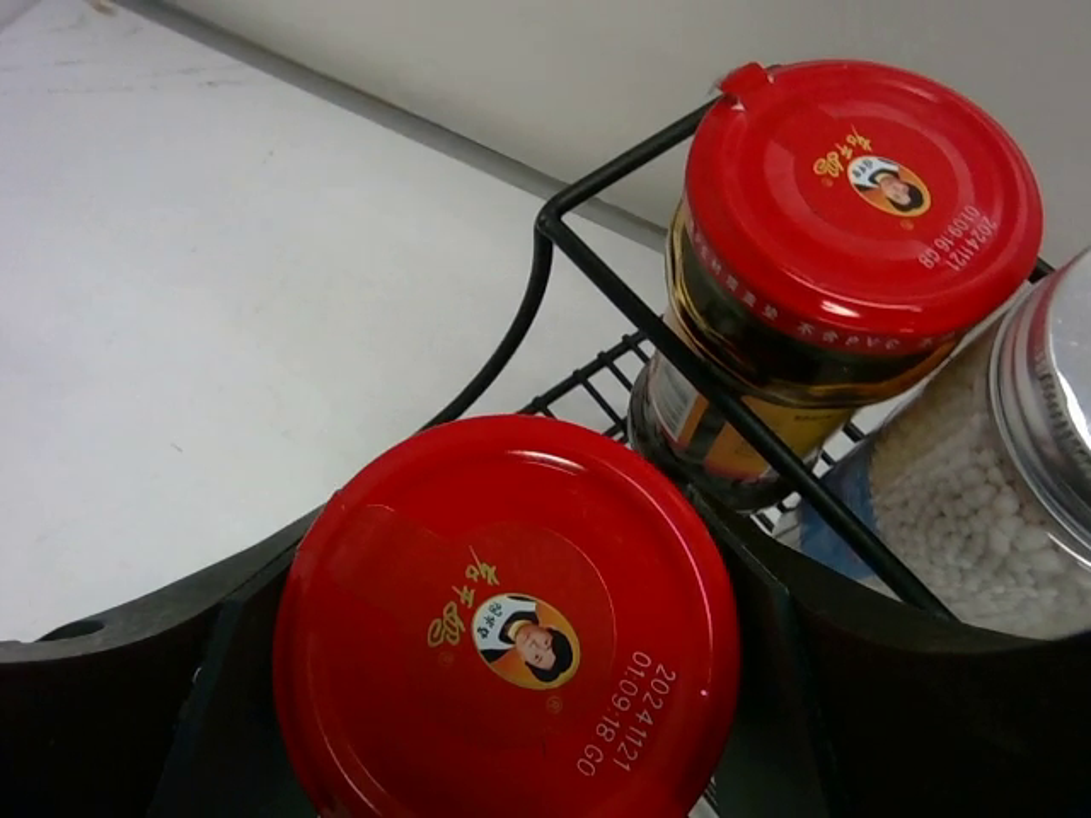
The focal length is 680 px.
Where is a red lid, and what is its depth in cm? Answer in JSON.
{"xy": [502, 546], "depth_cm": 9.5}
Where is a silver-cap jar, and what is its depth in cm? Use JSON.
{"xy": [972, 484], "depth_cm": 11.0}
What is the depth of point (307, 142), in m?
0.50
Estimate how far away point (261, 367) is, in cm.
42.4
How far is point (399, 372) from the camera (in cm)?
42.0
